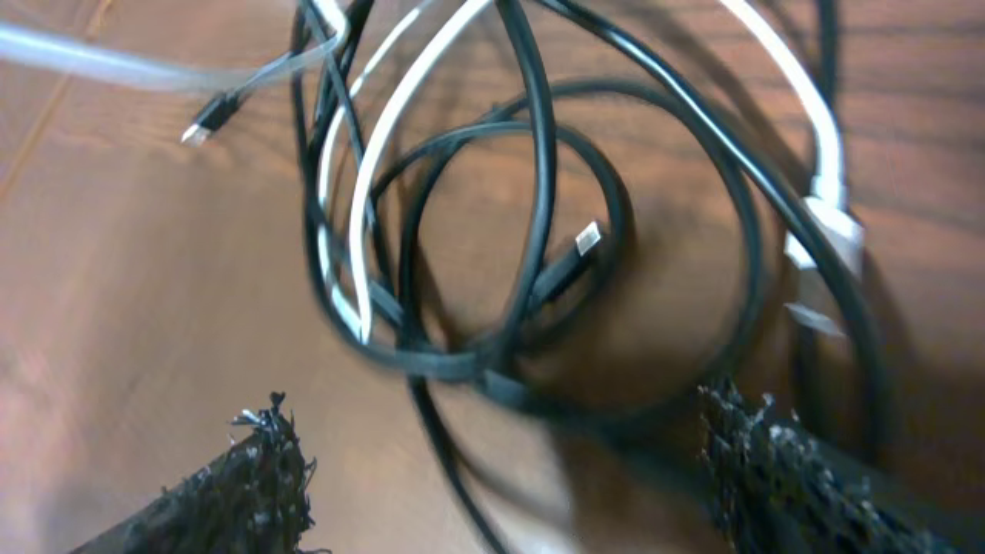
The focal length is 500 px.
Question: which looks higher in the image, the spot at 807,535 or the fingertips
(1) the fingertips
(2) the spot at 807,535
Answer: 1

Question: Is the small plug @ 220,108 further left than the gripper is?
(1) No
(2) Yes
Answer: 2

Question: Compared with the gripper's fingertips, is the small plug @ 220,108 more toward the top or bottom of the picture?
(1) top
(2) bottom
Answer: 1

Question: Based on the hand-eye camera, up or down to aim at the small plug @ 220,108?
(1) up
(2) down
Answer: 1

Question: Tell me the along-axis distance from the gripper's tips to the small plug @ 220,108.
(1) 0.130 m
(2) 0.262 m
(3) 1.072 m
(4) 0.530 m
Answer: 2

